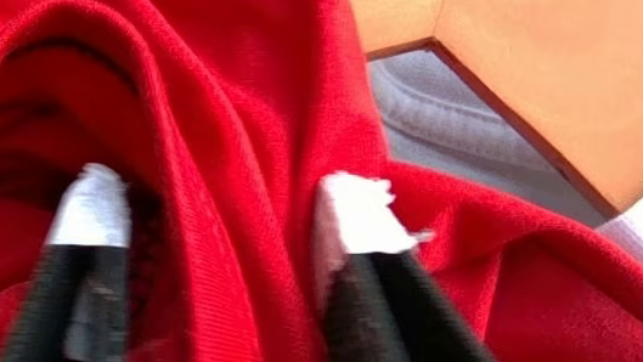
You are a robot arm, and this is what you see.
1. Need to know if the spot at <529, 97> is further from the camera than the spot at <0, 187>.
Yes
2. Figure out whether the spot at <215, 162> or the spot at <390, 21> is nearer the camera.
spot at <215, 162>
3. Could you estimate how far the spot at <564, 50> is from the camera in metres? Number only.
0.159
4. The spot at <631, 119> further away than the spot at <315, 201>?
Yes
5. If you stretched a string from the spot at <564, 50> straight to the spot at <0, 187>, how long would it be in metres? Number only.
0.104
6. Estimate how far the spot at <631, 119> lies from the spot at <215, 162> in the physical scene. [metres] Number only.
0.086
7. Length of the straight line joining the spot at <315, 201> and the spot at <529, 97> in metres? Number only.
0.058
